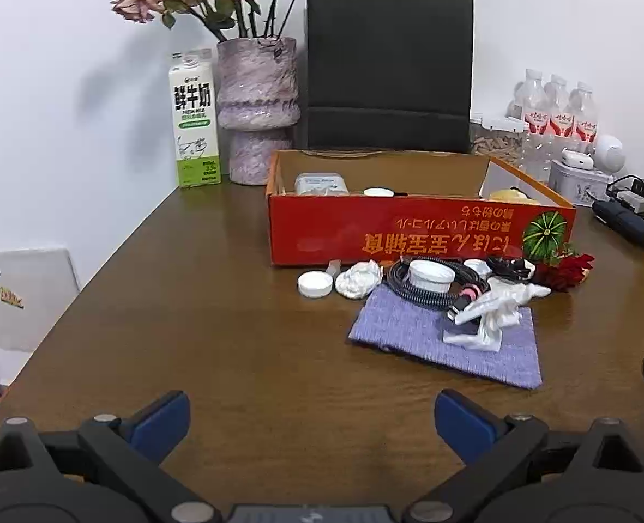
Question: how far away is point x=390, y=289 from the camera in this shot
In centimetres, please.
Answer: 34.1 cm.

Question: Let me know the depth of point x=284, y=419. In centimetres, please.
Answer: 22.7 cm.

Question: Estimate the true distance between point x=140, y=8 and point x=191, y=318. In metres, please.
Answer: 0.405 m.

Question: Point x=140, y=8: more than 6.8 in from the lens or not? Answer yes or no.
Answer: Yes.

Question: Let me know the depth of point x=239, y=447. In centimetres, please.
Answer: 20.7 cm.

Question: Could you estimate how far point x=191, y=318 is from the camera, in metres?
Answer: 0.316 m.

